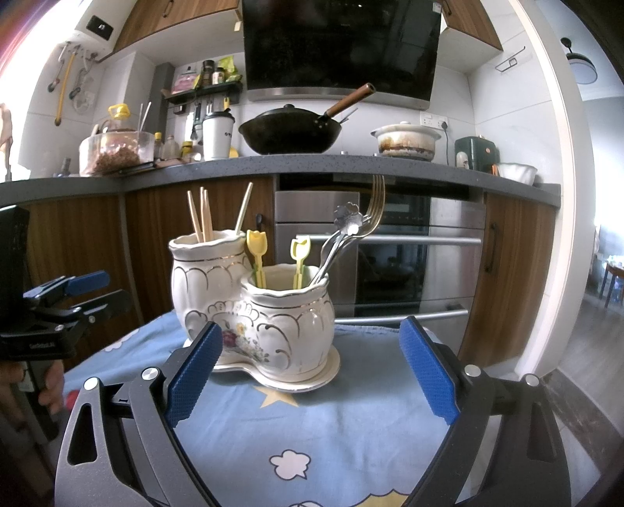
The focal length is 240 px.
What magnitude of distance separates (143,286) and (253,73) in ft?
3.285

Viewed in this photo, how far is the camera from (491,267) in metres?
0.596

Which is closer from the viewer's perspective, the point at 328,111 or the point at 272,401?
the point at 272,401

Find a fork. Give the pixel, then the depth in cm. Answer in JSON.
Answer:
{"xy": [376, 218], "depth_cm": 20.0}

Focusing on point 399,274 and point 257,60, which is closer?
point 399,274

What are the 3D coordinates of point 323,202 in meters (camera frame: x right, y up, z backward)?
(0.025, 0.130, -0.561)

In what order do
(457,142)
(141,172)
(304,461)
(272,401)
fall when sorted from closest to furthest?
(304,461) → (272,401) → (141,172) → (457,142)

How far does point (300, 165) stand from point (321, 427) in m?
0.491

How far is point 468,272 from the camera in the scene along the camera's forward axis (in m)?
0.600

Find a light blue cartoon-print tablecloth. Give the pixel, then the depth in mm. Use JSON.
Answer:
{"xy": [312, 429], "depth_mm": 173}

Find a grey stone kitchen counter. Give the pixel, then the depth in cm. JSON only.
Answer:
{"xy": [312, 161], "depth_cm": 50.9}

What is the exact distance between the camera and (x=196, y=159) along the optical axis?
24.80 inches

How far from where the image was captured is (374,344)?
0.288 metres

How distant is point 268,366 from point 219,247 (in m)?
0.118

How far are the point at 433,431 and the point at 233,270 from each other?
24.0 centimetres

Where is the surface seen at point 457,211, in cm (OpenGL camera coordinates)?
(39.5, 12.7, -56.1)

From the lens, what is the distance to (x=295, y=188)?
58.6 cm

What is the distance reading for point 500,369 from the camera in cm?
71.3

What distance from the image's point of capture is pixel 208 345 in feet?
0.302

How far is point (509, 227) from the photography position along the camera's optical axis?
0.568m
